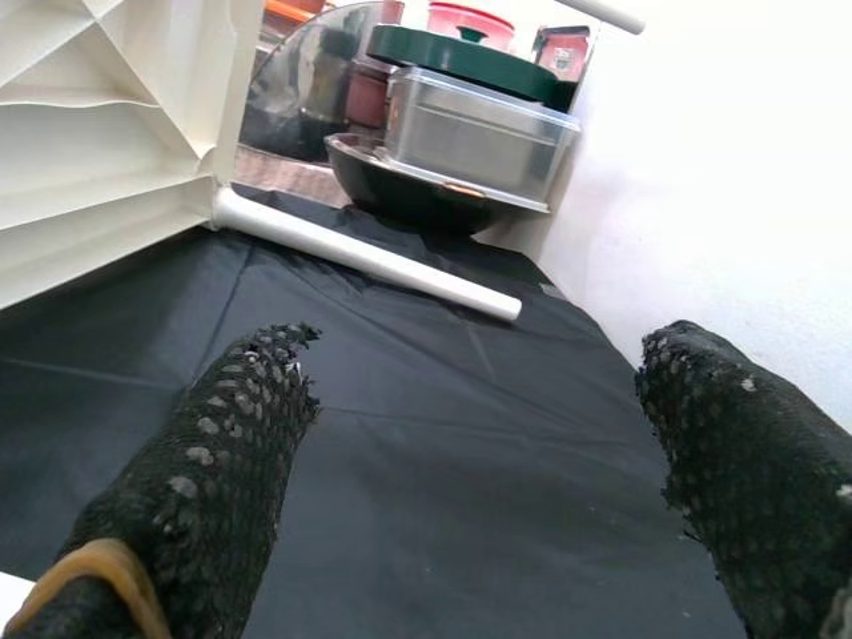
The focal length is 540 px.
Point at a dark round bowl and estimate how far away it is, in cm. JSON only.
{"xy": [380, 187], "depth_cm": 85.9}
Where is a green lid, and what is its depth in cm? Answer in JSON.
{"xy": [474, 63], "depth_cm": 77.7}
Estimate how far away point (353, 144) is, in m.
0.96
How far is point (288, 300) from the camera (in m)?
0.50
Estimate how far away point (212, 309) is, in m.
0.44
